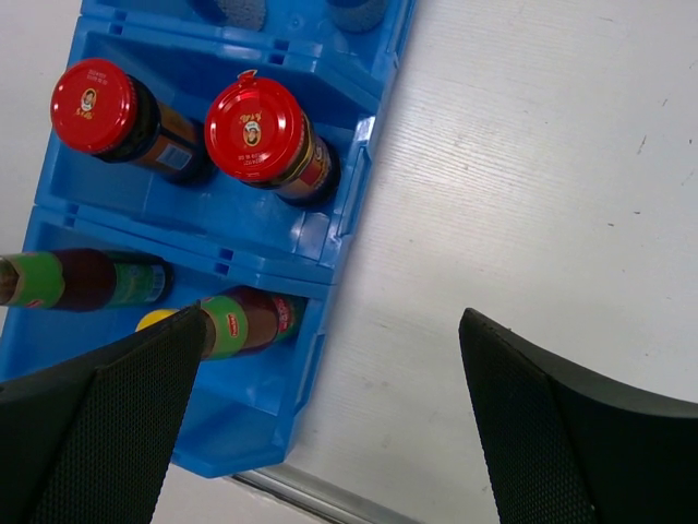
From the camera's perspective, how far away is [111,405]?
92 millimetres

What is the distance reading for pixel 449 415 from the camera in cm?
37.6

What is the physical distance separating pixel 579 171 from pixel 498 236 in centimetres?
8.5

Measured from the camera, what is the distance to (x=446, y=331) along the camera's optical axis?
1.240 feet

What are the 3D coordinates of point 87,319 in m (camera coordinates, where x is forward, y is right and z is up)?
(0.404, -0.249, -0.048)

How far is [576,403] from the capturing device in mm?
73

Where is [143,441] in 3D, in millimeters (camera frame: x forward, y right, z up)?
(106, -52, -43)

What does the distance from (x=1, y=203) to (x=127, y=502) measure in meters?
0.526

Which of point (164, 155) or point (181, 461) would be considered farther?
point (164, 155)

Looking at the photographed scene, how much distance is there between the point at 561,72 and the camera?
36.3cm

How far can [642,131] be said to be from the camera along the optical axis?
0.349 meters

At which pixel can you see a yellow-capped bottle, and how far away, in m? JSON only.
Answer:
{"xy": [245, 321], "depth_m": 0.278}

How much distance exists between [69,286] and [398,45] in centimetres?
31.9

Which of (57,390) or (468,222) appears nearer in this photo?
(57,390)

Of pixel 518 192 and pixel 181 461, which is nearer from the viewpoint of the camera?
pixel 181 461

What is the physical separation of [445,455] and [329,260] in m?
0.202

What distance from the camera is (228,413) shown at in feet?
1.262

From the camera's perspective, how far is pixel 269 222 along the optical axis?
411 mm

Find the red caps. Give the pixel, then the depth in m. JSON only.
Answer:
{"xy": [253, 130], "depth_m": 0.267}
